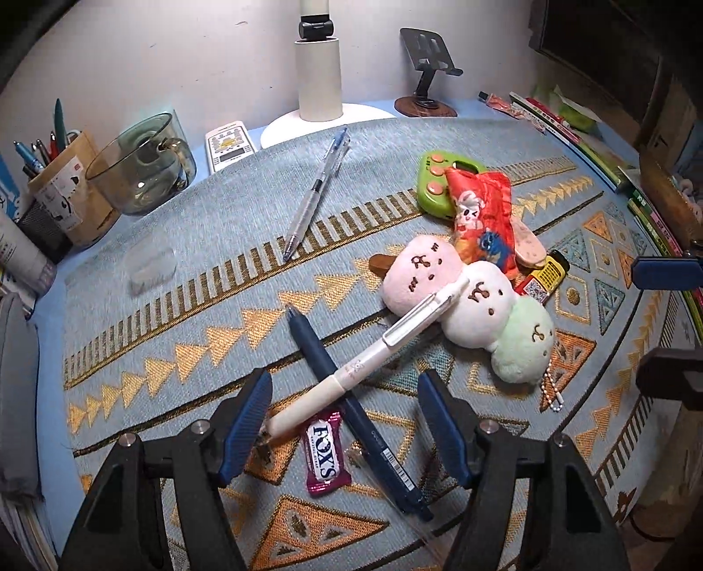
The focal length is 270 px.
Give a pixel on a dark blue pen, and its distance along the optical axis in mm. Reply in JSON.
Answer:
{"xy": [352, 409], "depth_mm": 127}

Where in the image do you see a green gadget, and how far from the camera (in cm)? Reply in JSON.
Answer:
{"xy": [433, 185], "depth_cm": 18.2}

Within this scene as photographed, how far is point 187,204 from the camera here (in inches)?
7.92

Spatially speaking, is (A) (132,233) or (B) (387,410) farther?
(A) (132,233)

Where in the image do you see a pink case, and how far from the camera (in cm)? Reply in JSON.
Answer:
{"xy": [530, 251], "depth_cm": 16.3}

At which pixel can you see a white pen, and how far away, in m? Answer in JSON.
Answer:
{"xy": [374, 356], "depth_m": 0.122}

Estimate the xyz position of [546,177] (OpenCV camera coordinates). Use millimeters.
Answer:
(247, -152, 235)

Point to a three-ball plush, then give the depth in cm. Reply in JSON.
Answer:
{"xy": [475, 303], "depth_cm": 12.9}

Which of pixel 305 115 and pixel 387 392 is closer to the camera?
pixel 387 392

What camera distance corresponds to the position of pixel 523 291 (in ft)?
0.50

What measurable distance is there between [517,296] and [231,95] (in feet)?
1.18

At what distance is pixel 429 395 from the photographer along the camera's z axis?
9.8 cm

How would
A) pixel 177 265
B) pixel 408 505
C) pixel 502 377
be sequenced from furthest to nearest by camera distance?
pixel 177 265 → pixel 502 377 → pixel 408 505

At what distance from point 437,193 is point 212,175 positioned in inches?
7.57

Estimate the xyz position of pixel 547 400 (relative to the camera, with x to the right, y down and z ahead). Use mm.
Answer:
(129, 62, 128)

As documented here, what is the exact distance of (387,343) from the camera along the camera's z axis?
0.403 feet

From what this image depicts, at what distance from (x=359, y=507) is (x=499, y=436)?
8.6 cm

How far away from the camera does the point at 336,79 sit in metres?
0.21

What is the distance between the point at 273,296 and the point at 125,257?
16.1cm

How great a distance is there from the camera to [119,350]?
0.15 metres

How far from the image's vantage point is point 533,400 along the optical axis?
129mm

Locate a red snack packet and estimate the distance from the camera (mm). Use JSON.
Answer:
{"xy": [483, 215], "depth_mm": 154}

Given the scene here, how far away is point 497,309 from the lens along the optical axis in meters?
0.13
